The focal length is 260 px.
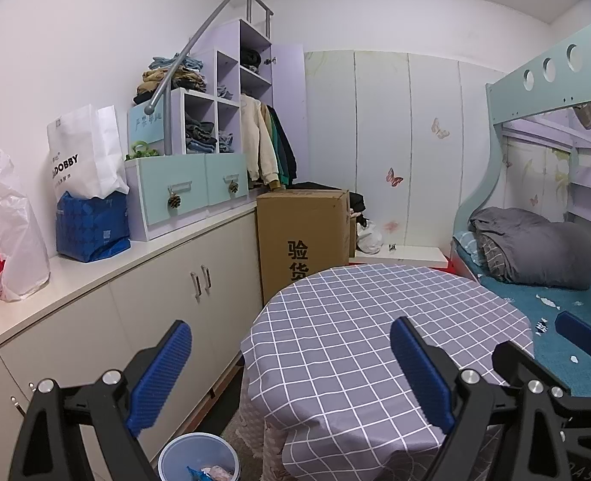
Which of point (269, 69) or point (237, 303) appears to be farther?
point (269, 69)

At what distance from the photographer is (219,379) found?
42.78 inches

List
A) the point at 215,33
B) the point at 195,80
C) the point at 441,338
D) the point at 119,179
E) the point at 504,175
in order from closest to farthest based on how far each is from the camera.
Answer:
the point at 441,338, the point at 119,179, the point at 195,80, the point at 215,33, the point at 504,175

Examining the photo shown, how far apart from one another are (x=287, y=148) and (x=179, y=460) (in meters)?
1.72

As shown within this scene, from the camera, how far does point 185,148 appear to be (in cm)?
97.4

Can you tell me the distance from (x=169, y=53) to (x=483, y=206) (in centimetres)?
230.7

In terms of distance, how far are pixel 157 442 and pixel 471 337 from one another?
3.361 feet

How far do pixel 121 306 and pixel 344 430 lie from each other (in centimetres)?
64.3

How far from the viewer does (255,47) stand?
1.58 metres

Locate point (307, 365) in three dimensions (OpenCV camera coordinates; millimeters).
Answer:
(19, 190, 369)

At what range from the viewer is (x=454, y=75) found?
1.39 metres

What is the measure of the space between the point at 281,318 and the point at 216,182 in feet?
2.87

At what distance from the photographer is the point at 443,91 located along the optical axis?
1462 millimetres

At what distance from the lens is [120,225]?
0.76 metres

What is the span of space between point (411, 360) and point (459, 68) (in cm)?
218.7

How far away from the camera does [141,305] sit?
669 millimetres

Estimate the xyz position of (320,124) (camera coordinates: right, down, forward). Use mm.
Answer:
(186, -852, 1798)

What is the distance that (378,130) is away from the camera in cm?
169.8

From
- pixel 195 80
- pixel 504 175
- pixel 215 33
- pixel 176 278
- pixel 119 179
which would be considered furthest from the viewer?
pixel 504 175

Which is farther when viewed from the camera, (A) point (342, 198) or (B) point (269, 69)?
(B) point (269, 69)

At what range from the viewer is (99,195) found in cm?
61.6

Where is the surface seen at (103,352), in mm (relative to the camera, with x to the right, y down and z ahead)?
(-511, 293, 514)

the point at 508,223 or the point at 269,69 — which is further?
the point at 269,69
